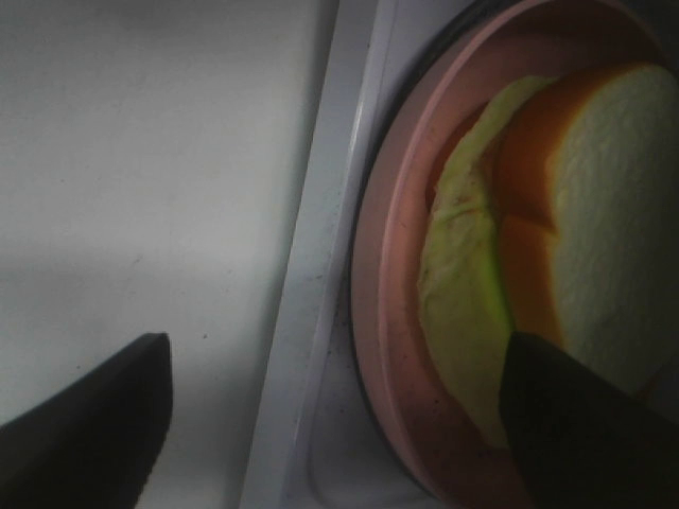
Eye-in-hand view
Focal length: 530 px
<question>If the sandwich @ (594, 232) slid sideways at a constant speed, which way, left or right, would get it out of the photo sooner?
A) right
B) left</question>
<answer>A</answer>
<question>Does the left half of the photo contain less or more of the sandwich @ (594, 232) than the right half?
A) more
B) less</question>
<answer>B</answer>
